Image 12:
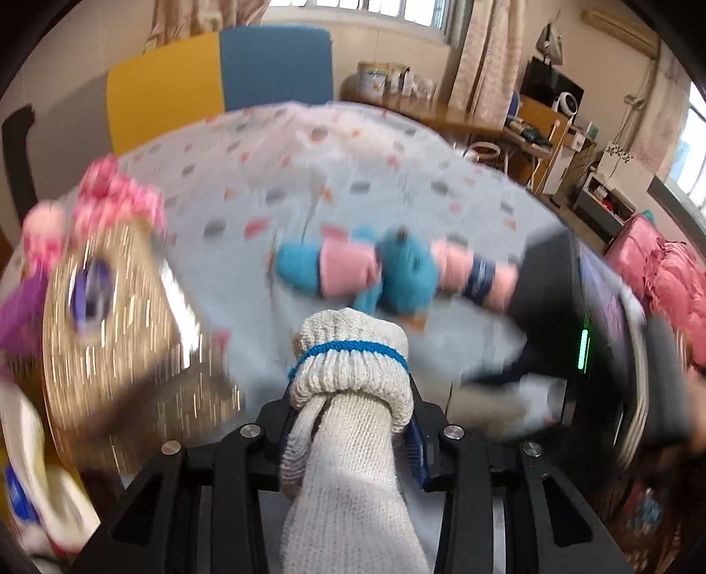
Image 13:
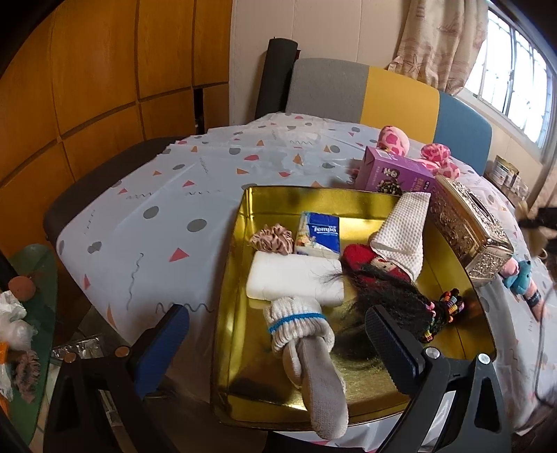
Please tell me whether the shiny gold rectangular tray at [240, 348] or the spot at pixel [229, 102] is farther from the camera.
spot at pixel [229, 102]

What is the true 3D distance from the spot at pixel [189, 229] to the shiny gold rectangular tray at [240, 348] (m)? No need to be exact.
0.19

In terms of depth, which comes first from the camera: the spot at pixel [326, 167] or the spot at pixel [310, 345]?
spot at pixel [310, 345]

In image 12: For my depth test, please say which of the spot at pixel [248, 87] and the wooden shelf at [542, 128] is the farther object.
wooden shelf at [542, 128]

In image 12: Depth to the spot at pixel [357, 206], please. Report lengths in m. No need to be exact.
0.35

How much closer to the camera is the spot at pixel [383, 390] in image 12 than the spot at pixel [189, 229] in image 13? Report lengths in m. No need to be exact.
0.21

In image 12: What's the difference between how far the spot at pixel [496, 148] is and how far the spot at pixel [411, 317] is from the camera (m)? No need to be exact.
0.54

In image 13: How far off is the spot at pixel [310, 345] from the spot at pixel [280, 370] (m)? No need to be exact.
0.05

